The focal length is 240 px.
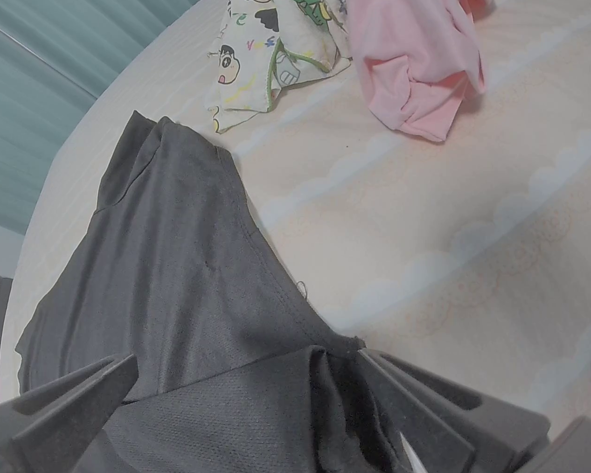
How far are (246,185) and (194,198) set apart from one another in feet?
0.14

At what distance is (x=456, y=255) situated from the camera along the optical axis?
0.365 feet

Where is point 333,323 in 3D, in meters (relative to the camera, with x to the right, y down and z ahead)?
(0.021, 0.044, 0.122)

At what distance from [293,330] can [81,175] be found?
57.9 cm

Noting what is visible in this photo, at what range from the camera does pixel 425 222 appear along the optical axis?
0.404 ft

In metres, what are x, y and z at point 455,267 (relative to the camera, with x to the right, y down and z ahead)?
(0.078, 0.015, 0.110)

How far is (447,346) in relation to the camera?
9.9 cm

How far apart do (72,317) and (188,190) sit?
0.737ft

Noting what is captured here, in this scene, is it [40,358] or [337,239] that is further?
[40,358]

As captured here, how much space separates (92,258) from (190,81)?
0.959ft

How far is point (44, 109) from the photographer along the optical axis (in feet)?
2.87

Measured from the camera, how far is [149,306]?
0.545ft

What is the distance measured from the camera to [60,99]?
0.90m

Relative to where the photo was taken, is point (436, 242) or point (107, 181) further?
point (107, 181)

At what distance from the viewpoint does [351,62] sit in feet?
0.61

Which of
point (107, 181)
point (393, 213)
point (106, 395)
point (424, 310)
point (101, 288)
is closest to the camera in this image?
point (106, 395)

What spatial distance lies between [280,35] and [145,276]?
0.23 m

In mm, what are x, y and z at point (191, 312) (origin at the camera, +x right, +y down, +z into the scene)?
(-68, 52, 146)

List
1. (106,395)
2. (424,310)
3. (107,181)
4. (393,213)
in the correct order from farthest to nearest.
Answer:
(107,181), (393,213), (424,310), (106,395)

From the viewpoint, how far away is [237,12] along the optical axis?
224mm

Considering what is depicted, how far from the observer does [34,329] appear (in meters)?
0.24

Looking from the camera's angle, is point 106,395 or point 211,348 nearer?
point 106,395

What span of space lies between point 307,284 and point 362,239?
38 millimetres
